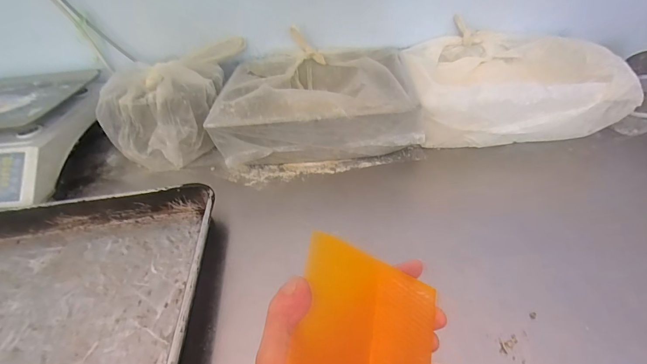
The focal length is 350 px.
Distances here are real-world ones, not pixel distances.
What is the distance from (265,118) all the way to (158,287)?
0.868ft

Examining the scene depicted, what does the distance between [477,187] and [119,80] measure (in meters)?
0.609

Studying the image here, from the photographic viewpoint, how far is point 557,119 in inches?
20.10

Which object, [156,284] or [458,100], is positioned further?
[458,100]

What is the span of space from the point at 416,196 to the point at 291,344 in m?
0.360

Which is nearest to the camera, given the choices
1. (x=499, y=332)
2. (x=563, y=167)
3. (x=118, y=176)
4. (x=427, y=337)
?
(x=427, y=337)

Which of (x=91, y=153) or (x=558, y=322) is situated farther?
(x=91, y=153)

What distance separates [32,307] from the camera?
1.368 feet

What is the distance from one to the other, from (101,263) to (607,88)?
726mm

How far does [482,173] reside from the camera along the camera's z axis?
1.815 feet

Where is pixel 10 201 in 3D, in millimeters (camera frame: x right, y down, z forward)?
(-474, 29, 530)

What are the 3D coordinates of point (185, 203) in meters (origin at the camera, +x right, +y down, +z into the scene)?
(-0.203, 0.031, 0.515)

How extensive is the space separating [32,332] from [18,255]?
6.11 inches

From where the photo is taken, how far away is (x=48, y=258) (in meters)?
0.483

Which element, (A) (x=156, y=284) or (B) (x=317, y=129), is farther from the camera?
(B) (x=317, y=129)

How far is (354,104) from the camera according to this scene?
0.507 meters

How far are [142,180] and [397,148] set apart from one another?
17.32 inches

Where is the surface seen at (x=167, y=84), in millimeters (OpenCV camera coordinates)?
(-245, -153, 549)

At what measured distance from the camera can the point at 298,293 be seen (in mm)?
207

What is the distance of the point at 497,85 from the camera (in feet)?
1.610

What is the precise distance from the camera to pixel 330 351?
0.723 ft

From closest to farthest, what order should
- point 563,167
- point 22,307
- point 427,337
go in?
point 427,337
point 22,307
point 563,167

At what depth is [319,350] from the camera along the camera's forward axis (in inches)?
8.56
